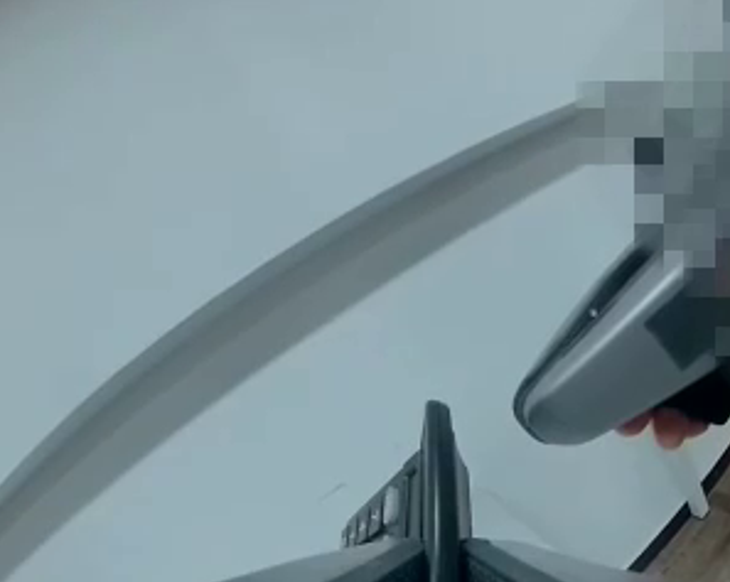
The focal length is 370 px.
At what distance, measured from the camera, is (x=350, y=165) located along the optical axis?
30.56 inches

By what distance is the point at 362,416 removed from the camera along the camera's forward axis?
0.83 metres

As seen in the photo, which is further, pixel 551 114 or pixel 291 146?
pixel 551 114

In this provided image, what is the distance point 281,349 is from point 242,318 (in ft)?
0.37

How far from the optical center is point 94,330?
2.177 ft

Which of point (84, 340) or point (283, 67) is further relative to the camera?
point (283, 67)

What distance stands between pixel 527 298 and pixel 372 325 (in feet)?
1.35

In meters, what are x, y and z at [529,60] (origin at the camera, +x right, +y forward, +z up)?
(0.414, 0.896, 0.646)

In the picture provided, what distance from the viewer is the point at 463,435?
838mm

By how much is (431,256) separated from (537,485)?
0.68 meters

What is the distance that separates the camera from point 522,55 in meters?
0.89

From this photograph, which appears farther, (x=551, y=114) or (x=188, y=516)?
(x=551, y=114)

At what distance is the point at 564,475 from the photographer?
84.0cm

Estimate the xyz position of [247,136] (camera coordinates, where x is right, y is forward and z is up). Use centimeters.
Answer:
(-24.4, 76.1, 32.0)

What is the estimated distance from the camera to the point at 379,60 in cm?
82.9

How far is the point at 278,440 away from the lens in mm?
801

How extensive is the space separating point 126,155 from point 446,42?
2.511 feet
